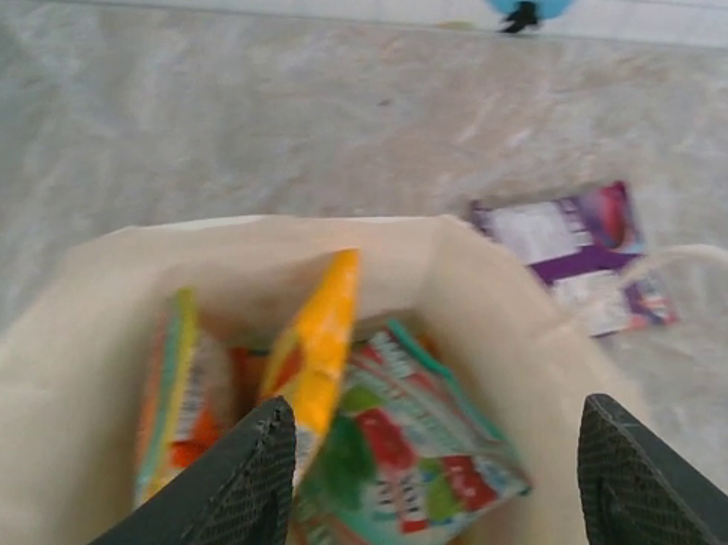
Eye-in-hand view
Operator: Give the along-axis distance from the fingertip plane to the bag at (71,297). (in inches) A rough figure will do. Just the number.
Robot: 4
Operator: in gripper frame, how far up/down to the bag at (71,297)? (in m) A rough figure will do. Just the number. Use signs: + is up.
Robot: -0.05
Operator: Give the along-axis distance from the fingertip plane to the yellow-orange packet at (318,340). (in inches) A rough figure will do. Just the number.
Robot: 5
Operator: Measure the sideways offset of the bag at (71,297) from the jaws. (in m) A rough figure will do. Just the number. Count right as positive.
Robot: -0.13
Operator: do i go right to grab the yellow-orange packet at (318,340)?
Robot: no
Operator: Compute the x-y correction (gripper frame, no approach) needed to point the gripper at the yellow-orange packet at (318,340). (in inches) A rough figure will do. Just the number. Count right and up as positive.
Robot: -2, -3
